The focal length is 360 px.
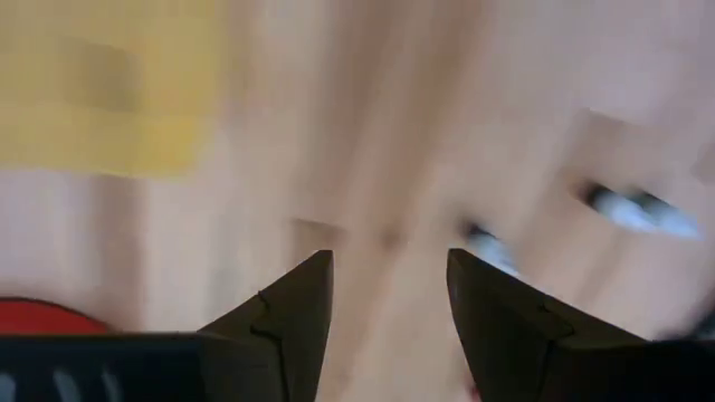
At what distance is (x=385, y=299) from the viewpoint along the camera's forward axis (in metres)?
0.29

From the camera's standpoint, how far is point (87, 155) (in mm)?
207

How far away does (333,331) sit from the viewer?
0.999 ft

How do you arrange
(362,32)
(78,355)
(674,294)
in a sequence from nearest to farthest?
(78,355) < (362,32) < (674,294)

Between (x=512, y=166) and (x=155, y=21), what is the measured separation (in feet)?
0.74

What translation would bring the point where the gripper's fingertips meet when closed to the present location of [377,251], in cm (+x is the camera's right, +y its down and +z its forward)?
(0.3, 1.6, 15.9)

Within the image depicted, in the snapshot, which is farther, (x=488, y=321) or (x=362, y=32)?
(x=362, y=32)

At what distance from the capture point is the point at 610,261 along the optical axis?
0.31m

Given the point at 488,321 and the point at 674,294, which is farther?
the point at 674,294

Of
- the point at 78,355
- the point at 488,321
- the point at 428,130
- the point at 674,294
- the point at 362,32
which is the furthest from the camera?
the point at 674,294

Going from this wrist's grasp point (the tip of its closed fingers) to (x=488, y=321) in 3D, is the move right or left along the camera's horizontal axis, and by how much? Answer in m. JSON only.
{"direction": "right", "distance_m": 0.018}

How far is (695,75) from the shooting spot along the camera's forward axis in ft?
0.76

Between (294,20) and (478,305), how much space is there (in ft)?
0.56

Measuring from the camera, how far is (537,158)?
24.7 centimetres

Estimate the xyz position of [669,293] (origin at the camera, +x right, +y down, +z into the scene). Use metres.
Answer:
(0.292, 0.083, 0.337)

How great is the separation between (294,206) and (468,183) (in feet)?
0.39

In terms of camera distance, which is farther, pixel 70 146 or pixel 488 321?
pixel 70 146

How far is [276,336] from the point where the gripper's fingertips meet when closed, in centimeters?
5.6

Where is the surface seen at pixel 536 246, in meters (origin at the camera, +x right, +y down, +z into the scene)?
(0.141, 0.033, 0.287)

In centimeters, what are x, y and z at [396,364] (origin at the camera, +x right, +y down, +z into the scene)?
(3.4, 15.0, 33.7)

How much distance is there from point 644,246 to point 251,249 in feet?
1.05

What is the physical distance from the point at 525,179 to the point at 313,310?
0.22 metres

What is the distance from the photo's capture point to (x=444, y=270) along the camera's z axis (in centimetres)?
28.6

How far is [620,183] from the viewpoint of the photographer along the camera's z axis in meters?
0.27

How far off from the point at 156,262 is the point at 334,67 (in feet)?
0.58

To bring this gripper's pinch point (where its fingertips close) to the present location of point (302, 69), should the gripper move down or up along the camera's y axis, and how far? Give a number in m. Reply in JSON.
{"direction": "up", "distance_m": 0.093}

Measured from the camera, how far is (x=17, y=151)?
0.20 m
